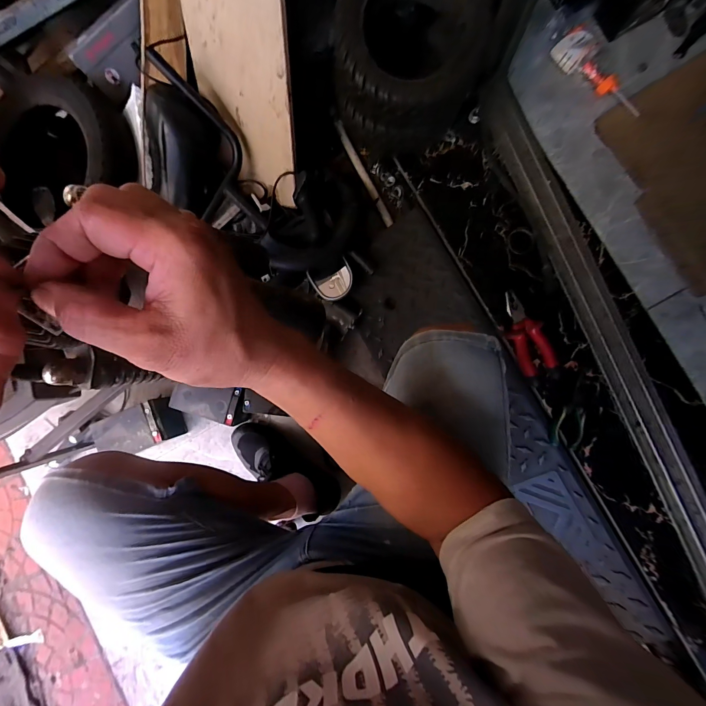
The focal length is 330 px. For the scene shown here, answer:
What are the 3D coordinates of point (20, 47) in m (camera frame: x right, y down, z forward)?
(-0.825, -0.758, 0.821)

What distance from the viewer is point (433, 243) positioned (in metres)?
0.706

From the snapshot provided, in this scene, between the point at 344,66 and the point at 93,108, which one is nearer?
the point at 344,66

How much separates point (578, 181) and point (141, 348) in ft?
2.821

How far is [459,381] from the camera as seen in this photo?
0.330 metres

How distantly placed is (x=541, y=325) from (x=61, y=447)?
112.2 cm

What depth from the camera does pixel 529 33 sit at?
0.698 metres

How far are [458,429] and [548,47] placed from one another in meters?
0.852

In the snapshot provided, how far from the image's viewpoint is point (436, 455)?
0.275 metres

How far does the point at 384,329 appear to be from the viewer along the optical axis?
0.764 metres

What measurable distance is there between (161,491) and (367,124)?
0.709 m

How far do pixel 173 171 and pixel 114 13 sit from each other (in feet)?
1.237

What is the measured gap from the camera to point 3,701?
33.48 inches

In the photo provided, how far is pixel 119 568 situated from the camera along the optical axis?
0.372 metres

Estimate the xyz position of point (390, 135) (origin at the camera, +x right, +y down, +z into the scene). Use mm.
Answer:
(73, -420, 637)

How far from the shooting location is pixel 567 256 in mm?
701

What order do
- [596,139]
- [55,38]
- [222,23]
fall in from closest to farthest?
[222,23] → [596,139] → [55,38]

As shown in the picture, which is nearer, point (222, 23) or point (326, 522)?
point (326, 522)

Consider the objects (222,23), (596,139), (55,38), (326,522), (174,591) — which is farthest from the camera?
(55,38)

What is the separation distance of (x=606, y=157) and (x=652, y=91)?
7.79 inches

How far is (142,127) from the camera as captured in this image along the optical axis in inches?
25.83

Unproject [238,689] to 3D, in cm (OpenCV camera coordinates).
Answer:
(-9.2, 27.0, 26.5)

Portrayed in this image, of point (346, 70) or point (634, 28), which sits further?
point (634, 28)
